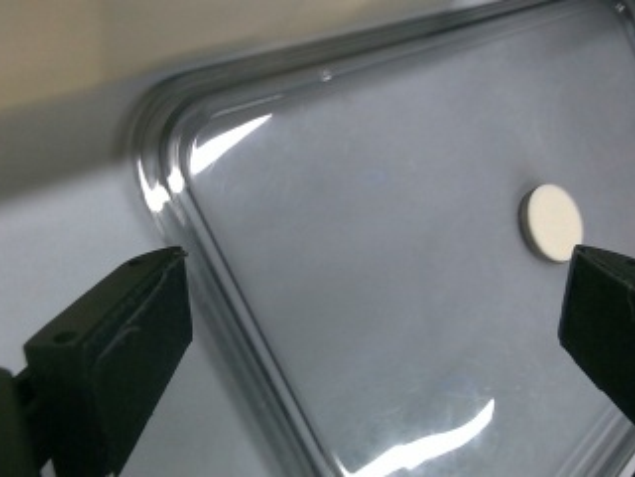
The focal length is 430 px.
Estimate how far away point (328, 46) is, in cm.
15.9
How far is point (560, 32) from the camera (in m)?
0.229
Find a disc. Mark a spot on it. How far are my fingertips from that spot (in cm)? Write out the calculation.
Where the fingertips would meet: pixel (368, 267), depth: about 11.4 cm
Disc: pixel (552, 221), depth: about 19.0 cm
Forward = object depth - fingertip depth = 19.0 - 11.4 = 7.6 cm
Right of the fingertips: about 8.8 cm
Down from the fingertips: about -1.5 cm
Straight-line distance = sqrt(forward^2 + right^2 + down^2) = sqrt(7.6^2 + 8.8^2 + (-1.5)^2) = 11.7 cm
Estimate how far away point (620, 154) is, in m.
0.233
